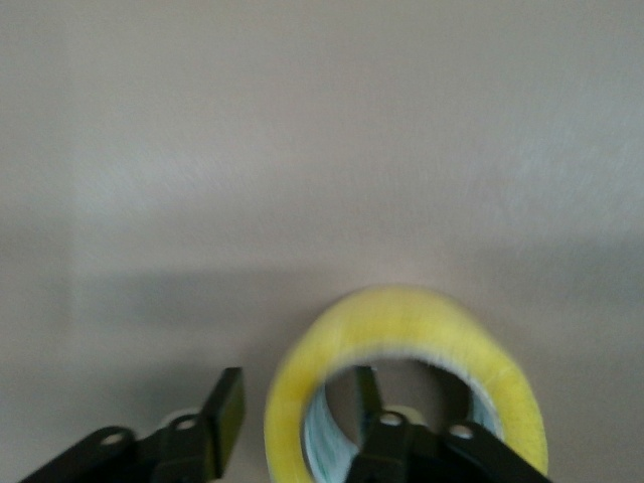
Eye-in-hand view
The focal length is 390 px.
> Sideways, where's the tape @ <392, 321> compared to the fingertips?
right: 0.038m
